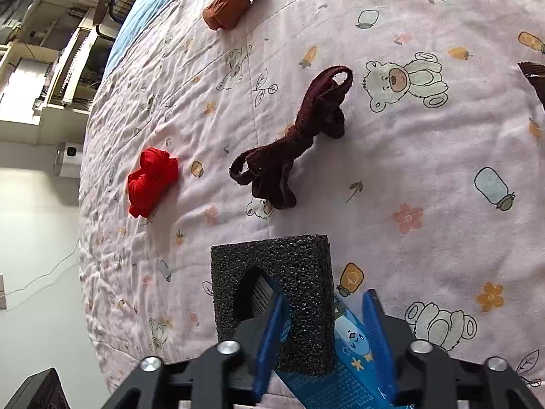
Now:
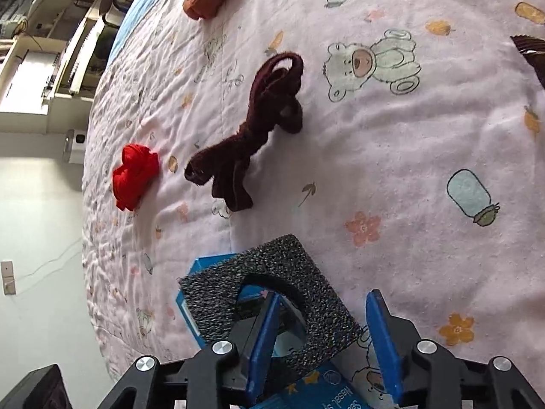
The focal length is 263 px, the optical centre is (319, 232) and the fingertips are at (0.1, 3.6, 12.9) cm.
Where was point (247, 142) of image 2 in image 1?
[298, 145]
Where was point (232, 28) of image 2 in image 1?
[257, 40]
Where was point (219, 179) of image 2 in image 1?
[263, 180]
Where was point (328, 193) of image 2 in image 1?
[373, 190]
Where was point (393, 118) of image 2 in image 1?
[427, 128]
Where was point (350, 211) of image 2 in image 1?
[396, 204]
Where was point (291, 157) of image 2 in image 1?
[335, 160]
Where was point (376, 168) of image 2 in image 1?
[416, 167]
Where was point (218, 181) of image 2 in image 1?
[262, 182]
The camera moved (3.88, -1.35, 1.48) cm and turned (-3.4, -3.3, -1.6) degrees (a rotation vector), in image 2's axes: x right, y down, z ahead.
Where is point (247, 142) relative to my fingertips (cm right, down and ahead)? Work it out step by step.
Match in image 1: (298, 145)
Lens distortion: small
Corrected for the turn = (298, 145) rotated by (3.4, 3.3, 1.6) degrees = (316, 127)
Parallax in x = 316 - 247 = 69 px
Pixels from centre = 316 - 319 = -3 px
Depth = (focal length * move right - pixels from centre * move ahead) / parallax = (263 * 3.88 - (-3) * 1.48) / 69 = (1020.44 - (-4.44)) / 69 = 1024.88 / 69 = 14.9 cm
Right of the camera ≈ -4.4 cm
Down from the camera ≈ -5.4 cm
From the fingertips = (right, down, depth) - fingertips = (-4.4, -5.4, 14.9) - (0.1, 3.6, 12.9) = (-4.5, -9.0, 2.0) cm
Between the fingers? no
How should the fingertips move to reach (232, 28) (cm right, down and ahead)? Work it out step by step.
Match in image 1: (257, 40)
Lens distortion: too large to triangulate
Depth by eye ≈ 18.7 cm
Right of the camera ≈ -8.5 cm
Down from the camera ≈ -19.8 cm
From the fingertips = (right, down, depth) - fingertips = (-8.5, -19.8, 18.7) - (0.1, 3.6, 12.9) = (-8.6, -23.4, 5.8) cm
Between the fingers? no
